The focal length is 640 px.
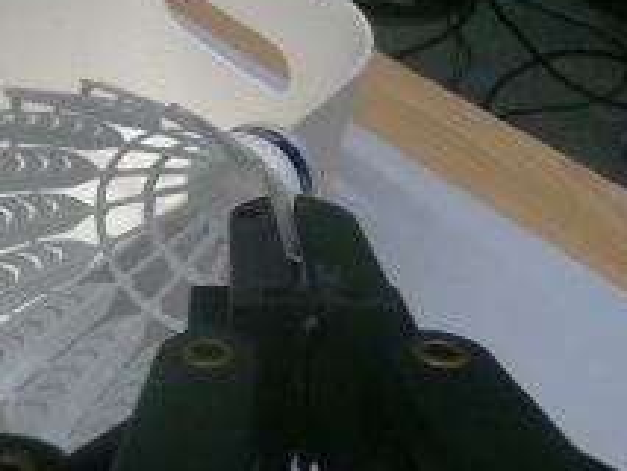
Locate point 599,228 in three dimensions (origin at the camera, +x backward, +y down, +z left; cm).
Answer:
(-41.8, -0.5, -17.2)

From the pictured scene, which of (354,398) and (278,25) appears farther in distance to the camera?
(278,25)

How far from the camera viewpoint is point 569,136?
4.647 ft

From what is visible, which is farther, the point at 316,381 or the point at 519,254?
the point at 519,254

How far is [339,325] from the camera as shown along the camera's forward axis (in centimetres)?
7.9

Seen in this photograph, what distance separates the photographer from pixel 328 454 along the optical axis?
0.262ft

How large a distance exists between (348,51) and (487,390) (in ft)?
0.624

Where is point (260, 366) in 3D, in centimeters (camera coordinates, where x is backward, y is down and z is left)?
(-7.2, 1.5, 0.6)

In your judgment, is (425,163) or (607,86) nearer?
(425,163)

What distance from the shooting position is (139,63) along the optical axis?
1.094 ft

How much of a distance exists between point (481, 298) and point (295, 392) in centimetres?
28.1

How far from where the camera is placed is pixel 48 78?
0.336 metres

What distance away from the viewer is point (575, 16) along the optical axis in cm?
168.2

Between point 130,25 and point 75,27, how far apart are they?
0.032 meters

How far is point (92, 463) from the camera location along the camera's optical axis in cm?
6.3

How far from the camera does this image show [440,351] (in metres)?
0.076

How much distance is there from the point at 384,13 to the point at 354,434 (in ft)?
5.303
